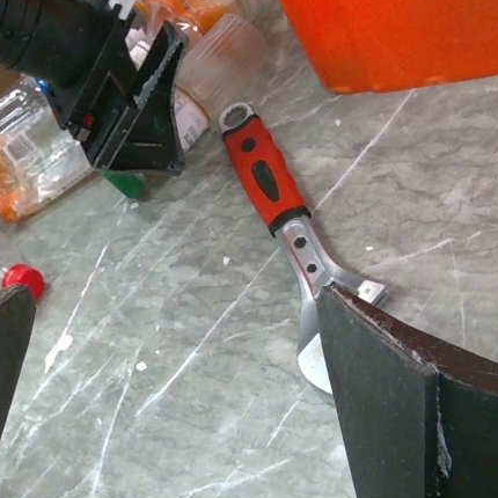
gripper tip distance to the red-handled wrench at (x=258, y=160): 23.7 cm
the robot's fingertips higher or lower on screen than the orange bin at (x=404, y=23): lower
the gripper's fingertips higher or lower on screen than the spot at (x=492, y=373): higher
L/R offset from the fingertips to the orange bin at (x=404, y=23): 13.5 cm right
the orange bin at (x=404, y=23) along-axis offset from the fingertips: 21.6 cm
